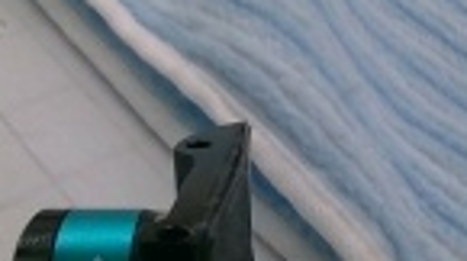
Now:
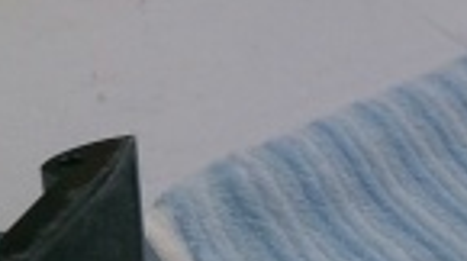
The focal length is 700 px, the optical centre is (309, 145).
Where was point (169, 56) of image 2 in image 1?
out of view
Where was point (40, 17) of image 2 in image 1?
out of view
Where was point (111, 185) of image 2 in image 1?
on the gripper
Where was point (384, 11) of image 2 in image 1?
out of view
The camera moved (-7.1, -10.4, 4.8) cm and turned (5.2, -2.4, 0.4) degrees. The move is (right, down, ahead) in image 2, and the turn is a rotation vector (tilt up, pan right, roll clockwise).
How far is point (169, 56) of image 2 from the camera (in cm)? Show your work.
In image 1: out of view, so can't triangulate
Depth by eye ≈ 25.1 cm
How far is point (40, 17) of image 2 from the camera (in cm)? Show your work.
In image 1: out of view, so can't triangulate
Depth by eye ≈ 25.3 cm
